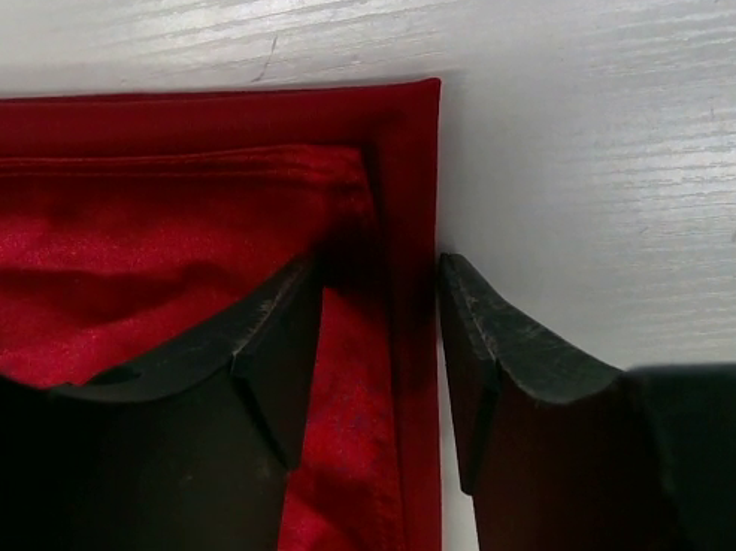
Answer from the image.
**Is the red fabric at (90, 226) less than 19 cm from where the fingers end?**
Yes.

